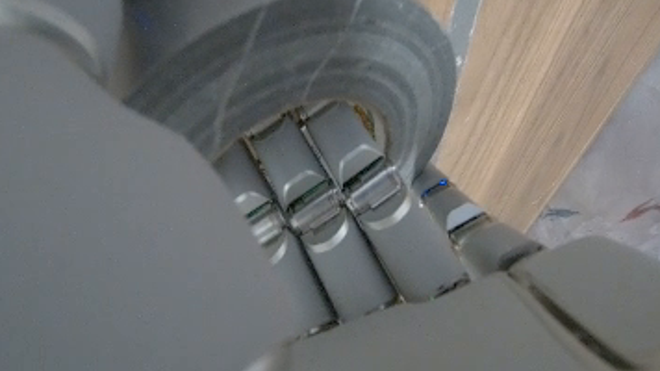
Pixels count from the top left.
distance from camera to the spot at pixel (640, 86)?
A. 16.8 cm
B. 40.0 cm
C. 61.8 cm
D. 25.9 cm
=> B.
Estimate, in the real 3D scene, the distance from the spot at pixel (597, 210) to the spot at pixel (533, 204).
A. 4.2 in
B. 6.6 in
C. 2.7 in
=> C.
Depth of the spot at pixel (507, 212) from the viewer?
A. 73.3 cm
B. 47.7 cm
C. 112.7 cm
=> B.
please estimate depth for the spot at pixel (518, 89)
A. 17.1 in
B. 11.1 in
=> B.
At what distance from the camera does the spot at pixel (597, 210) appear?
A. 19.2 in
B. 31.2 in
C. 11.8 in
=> A.
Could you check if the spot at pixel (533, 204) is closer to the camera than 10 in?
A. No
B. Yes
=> A.
